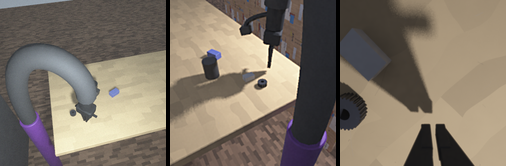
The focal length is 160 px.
viewer distance to the gear at pixel <343, 115>	6 in
viewer distance to the block at pixel <363, 54>	5 in
viewer distance to the spot at <505, 113>	6 in
viewer distance to the spot at <455, 111>	6 in
viewer distance to the spot at <409, 55>	5 in
viewer distance to the spot at <455, 67>	5 in
farthest of the spot at <500, 67> and the spot at <355, 137>	The spot at <355, 137>
